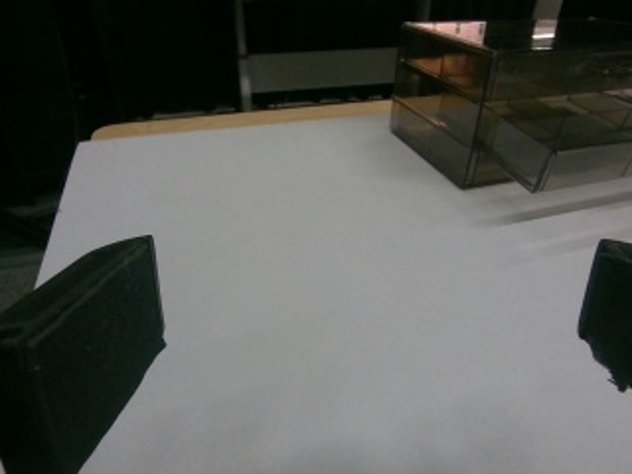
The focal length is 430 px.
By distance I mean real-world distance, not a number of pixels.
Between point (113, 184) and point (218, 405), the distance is 0.234 m.
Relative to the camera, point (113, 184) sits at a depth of 0.353 m.
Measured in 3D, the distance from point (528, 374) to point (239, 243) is 0.185 m.
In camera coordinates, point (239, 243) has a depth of 0.286 m.
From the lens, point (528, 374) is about 0.202 m away.
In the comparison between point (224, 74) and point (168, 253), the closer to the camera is point (168, 253).
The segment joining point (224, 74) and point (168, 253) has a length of 1.802 m.
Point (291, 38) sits 1.823 m from the camera.
